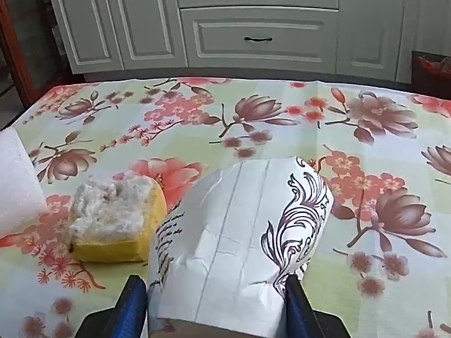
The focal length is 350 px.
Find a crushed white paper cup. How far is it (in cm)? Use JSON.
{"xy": [238, 245], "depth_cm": 10.9}
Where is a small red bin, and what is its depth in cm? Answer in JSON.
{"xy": [443, 69], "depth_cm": 108.5}
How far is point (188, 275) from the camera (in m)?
0.10
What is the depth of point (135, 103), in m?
0.37
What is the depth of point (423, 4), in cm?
109.0
